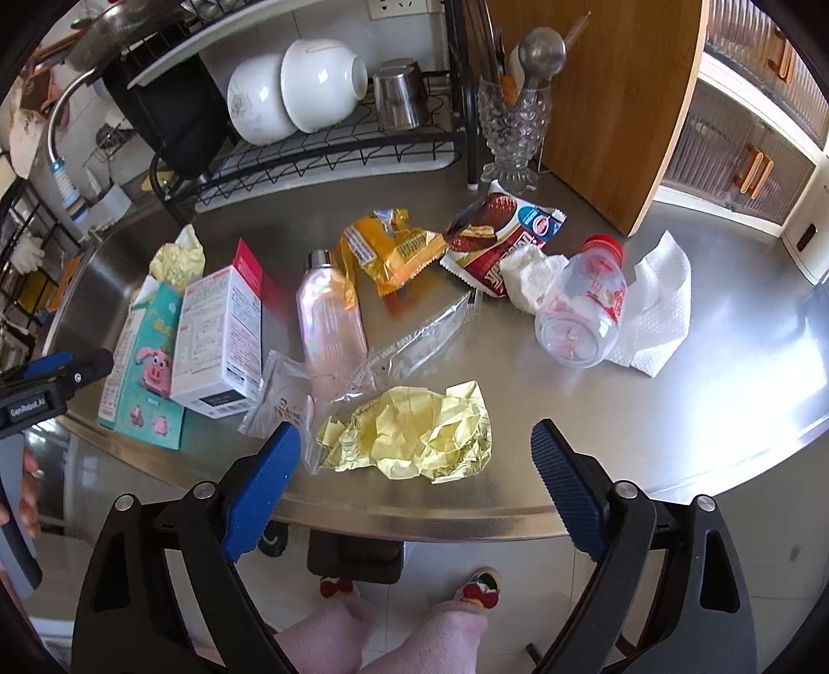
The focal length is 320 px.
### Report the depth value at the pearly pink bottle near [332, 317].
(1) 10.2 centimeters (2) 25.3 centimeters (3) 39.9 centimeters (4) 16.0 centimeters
2

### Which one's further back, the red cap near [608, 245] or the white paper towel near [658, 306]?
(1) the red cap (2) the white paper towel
1

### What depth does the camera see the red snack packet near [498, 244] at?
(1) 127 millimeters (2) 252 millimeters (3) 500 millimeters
2

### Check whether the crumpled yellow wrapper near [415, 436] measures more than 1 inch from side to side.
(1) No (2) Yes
2

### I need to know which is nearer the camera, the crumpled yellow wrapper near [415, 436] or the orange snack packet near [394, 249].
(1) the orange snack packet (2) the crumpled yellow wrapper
2

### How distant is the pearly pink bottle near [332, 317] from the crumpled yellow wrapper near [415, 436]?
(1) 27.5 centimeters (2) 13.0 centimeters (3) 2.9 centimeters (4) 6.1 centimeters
2

